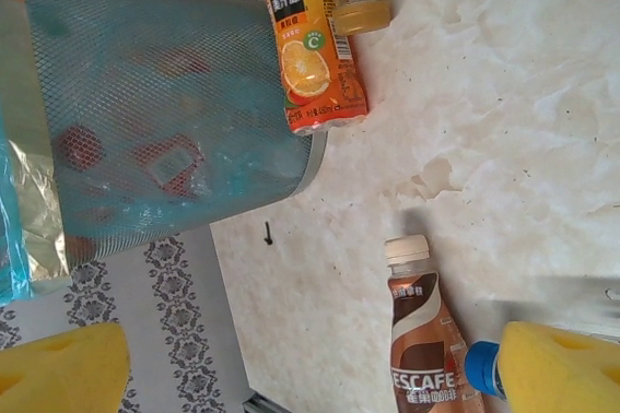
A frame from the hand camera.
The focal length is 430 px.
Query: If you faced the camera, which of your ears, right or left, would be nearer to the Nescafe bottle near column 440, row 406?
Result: left
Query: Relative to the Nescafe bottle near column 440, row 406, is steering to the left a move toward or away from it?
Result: away from
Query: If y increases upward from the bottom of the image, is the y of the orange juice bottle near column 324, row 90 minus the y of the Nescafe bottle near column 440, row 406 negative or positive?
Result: positive
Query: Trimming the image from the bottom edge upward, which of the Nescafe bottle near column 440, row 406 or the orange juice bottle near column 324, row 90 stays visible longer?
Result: the orange juice bottle
